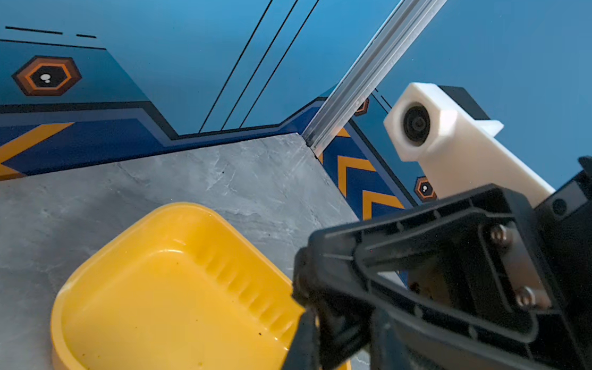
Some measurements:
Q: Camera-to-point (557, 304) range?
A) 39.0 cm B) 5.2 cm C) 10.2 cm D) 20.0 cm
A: C)
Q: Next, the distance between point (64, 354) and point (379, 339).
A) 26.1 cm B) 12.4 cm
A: A)
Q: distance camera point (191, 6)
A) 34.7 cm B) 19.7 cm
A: A)
